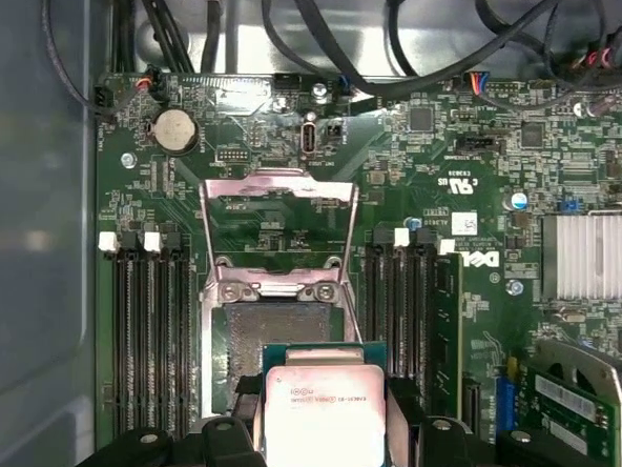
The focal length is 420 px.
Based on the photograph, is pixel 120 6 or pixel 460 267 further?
pixel 120 6

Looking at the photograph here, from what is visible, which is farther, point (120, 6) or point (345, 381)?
point (120, 6)

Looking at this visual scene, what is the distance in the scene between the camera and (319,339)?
20.7cm

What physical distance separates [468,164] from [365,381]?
0.424ft

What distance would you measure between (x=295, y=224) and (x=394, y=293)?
0.061 m

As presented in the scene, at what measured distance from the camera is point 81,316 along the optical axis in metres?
0.197

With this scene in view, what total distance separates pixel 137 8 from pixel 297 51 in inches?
3.60

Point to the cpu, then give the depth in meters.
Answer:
[324,415], 0.143 meters

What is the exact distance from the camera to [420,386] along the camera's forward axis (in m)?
0.213

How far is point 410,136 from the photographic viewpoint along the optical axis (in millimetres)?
216

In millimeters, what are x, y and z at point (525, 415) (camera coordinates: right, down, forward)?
(101, 86, 196)

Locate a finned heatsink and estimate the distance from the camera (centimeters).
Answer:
(596, 254), 20.9 centimeters

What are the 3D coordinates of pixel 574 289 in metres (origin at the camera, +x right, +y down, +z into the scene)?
(0.132, 0.028, 0.209)

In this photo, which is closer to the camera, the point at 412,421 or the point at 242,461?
the point at 242,461

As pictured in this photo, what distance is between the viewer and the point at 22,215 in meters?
0.153

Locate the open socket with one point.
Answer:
(272, 339)

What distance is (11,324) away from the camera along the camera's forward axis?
147 millimetres

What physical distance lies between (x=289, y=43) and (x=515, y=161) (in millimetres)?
136

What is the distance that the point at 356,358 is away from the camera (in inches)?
5.89

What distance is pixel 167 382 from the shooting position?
8.13 inches
